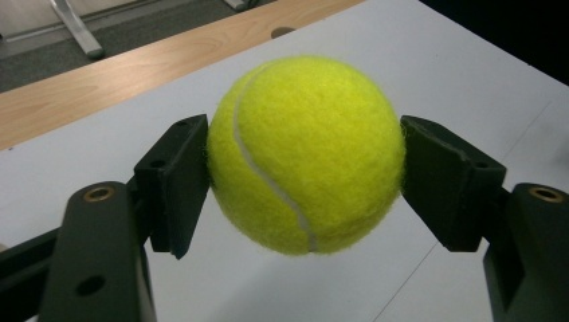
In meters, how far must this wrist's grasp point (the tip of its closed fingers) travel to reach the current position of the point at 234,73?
0.261

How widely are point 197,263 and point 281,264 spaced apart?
6.2 cm

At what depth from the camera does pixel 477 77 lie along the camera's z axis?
40.0 centimetres

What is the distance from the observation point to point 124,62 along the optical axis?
1.176 feet

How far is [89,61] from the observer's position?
1273mm

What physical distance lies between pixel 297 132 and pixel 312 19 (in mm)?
442

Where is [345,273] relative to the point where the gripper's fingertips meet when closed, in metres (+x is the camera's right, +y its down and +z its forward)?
(0.043, 0.092, 0.120)

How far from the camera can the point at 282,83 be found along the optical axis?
89mm

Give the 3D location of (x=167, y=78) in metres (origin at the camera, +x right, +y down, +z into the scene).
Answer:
(-0.143, -0.101, 0.353)

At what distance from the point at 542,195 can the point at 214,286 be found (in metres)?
0.196

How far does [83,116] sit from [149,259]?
0.190 meters

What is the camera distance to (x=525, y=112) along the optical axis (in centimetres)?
37.1

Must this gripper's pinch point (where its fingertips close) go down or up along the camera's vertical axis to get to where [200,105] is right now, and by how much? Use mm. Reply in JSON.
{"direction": "up", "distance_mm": 54}

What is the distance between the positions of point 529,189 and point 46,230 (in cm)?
28.4

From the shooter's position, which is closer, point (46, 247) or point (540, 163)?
point (46, 247)

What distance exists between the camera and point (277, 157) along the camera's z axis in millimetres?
84

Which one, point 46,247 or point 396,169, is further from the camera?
point 396,169

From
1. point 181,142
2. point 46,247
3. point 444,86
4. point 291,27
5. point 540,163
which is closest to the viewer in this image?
point 46,247

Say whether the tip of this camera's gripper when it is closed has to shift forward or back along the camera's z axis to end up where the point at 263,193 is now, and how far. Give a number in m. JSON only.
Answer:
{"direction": "back", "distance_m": 0.020}

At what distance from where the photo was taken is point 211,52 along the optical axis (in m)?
0.389

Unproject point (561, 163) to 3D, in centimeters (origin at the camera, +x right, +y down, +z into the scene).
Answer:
(31.7, 0.2, 33.0)

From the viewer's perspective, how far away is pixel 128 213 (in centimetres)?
6.7

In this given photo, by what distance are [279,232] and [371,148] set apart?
3.8 cm

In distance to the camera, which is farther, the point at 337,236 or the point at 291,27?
the point at 291,27

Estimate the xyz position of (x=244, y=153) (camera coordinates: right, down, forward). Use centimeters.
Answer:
(-1.2, -0.2, 8.8)

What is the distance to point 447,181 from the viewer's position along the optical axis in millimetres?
85

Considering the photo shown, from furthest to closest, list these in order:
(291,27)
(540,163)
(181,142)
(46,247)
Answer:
(291,27), (540,163), (181,142), (46,247)
